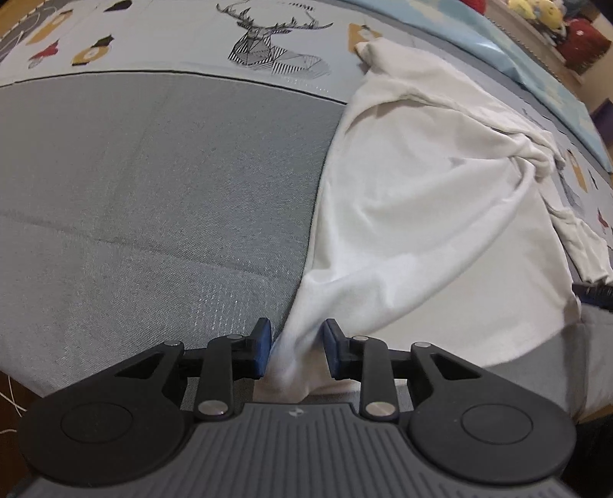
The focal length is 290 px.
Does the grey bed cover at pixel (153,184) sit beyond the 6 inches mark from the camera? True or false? True.
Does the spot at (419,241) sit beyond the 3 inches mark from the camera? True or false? True.
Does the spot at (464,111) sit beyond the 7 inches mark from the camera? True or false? True.
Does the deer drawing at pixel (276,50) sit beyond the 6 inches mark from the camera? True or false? True.
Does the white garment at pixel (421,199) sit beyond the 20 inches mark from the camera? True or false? False.
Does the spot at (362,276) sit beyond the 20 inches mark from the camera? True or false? False.
